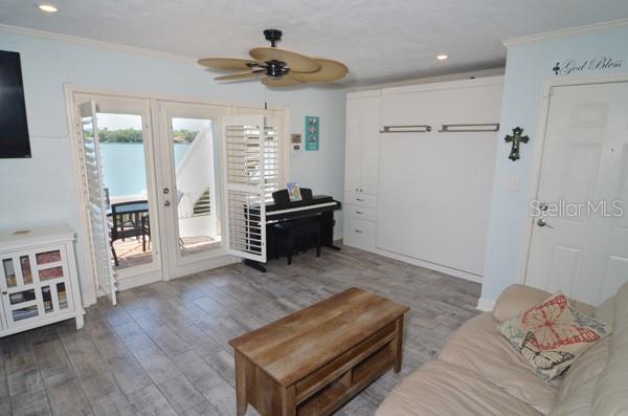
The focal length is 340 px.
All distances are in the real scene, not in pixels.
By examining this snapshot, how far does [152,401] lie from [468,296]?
10.0ft

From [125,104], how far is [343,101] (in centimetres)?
318

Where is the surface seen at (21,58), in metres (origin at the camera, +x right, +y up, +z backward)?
(-2.39, 1.22, -2.74)

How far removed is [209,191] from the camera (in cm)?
419

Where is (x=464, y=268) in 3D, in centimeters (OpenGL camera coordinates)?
(180, -73, -402)

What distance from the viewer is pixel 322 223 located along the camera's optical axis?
504 centimetres

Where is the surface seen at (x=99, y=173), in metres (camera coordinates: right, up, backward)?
(-1.80, 0.29, -2.83)

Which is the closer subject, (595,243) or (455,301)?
(595,243)

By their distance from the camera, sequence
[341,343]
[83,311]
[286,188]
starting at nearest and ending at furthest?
[341,343], [83,311], [286,188]

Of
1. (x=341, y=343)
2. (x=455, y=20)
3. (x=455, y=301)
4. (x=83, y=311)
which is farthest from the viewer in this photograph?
(x=455, y=301)

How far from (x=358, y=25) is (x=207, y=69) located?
1987 mm

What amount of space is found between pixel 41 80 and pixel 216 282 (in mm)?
2481

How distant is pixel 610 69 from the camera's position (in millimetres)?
2479

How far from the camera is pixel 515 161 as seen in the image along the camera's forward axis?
9.72 feet

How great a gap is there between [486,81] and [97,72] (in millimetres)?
3854

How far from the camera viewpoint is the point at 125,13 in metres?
2.33

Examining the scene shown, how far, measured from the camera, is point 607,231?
2604 mm

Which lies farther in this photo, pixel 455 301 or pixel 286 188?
pixel 286 188

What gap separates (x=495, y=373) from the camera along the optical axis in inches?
66.6

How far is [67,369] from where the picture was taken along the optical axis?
234 cm

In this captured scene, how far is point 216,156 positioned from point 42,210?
180 centimetres

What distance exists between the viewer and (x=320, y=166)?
17.2 feet

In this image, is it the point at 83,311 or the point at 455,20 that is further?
the point at 83,311
